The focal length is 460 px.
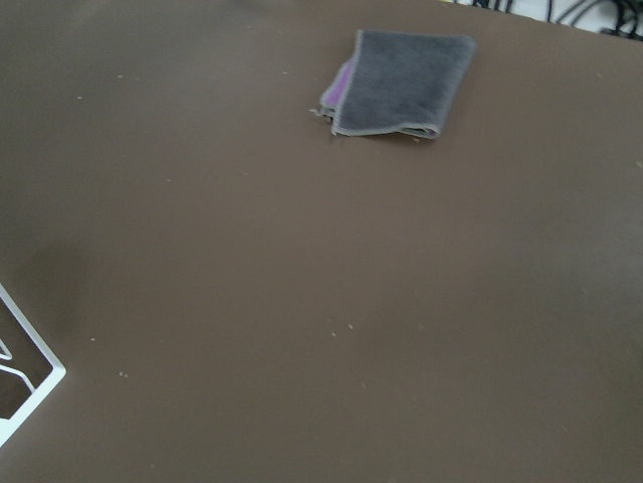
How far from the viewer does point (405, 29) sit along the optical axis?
19.75 inches

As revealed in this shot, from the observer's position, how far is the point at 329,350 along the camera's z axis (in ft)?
1.187

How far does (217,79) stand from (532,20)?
34.5 centimetres

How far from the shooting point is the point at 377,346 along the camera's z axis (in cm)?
35.3

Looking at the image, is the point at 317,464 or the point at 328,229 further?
the point at 328,229

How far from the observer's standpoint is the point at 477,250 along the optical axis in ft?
1.203

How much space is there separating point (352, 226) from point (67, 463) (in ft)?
0.997

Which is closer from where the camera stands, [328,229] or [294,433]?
[294,433]

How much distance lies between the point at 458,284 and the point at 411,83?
0.208 meters

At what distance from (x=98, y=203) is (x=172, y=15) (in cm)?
30.1

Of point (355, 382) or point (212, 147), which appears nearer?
point (355, 382)

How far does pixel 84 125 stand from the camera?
0.575m

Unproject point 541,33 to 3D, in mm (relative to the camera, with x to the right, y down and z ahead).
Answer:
(212, -200, 450)

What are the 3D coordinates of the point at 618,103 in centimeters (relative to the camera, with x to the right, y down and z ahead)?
(25.1, -11.6, 39.3)

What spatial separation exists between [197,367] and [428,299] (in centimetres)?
19.6

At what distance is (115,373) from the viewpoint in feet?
1.321

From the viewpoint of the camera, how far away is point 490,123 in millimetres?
417

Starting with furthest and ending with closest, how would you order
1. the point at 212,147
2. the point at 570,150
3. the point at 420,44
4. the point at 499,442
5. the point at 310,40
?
the point at 310,40 > the point at 212,147 > the point at 420,44 > the point at 570,150 > the point at 499,442

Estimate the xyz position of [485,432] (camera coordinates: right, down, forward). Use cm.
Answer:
(10.8, 12.7, 30.8)

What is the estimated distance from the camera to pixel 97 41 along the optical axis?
65.6cm

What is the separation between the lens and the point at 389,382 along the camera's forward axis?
339 millimetres

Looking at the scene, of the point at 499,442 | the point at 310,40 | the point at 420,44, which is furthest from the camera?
the point at 310,40

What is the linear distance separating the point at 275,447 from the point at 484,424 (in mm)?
148
